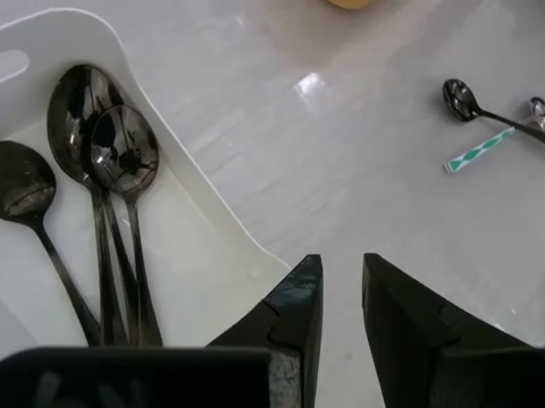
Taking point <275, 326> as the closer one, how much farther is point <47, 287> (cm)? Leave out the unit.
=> 16.8
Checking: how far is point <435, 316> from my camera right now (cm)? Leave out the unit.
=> 6.4
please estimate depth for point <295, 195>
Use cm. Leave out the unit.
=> 29.0
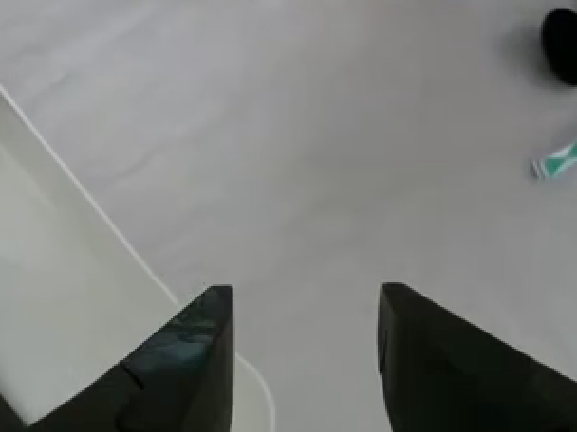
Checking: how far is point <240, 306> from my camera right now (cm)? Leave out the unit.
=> 26.2
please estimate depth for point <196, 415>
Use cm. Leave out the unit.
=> 6.8
